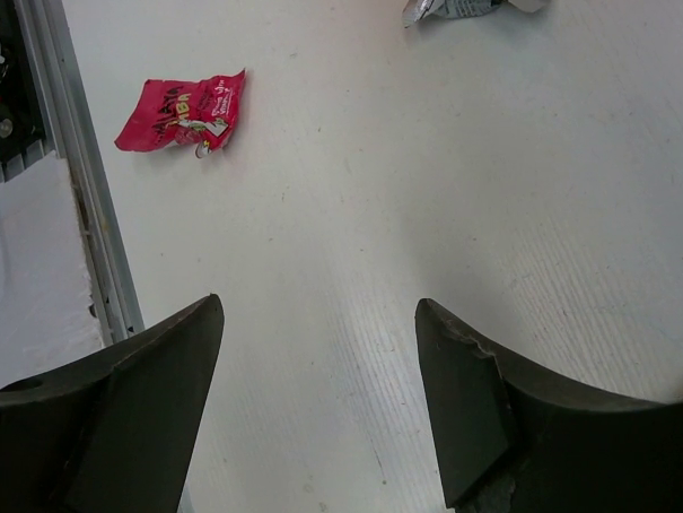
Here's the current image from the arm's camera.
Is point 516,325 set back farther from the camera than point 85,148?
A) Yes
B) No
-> B) No
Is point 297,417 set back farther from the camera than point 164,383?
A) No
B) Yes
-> B) Yes
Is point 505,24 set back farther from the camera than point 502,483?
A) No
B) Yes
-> B) Yes
